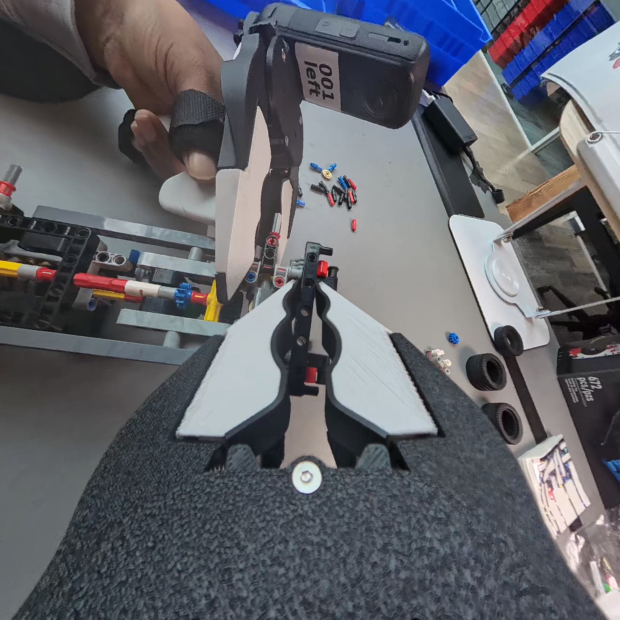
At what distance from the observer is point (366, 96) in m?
0.165

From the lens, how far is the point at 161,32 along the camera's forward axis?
141mm

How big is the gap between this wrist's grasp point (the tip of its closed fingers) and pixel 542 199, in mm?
2699

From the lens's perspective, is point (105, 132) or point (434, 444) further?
point (105, 132)

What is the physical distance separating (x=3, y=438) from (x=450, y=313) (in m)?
0.408

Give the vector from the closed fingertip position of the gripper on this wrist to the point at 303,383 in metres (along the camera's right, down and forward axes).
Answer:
(-0.003, 0.049, -0.029)

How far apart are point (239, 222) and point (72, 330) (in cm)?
10.4

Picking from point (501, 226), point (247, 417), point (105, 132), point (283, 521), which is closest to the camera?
point (283, 521)

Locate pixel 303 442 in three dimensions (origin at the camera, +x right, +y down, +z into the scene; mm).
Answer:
(-5, 105, 207)

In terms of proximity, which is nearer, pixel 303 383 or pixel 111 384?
pixel 303 383

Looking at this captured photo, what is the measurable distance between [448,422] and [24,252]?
0.670 feet

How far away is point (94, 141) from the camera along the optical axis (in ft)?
0.693

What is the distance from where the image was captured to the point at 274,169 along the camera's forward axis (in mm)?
187

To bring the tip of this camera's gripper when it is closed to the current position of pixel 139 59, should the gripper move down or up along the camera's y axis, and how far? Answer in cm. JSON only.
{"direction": "up", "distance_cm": 12.9}

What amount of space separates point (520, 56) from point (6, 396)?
559.1 cm

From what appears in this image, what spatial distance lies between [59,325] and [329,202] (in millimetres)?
269

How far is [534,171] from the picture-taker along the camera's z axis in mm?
2887

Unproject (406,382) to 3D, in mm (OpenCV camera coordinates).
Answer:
(29, 22, 77)

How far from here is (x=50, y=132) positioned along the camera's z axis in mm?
199

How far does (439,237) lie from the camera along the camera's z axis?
1.274ft

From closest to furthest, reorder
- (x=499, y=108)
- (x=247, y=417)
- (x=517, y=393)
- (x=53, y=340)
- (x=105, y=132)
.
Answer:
(x=247, y=417) → (x=53, y=340) → (x=105, y=132) → (x=517, y=393) → (x=499, y=108)

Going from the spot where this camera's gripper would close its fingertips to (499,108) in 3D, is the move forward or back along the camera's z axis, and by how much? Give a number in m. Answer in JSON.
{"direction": "forward", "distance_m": 2.942}

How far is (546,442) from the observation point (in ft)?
1.076

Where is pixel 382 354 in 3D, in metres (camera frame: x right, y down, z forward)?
(0.024, 0.015, 0.087)

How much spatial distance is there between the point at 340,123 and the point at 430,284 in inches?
10.29

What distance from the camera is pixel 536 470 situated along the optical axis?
0.970ft

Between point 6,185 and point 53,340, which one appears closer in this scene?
point 53,340
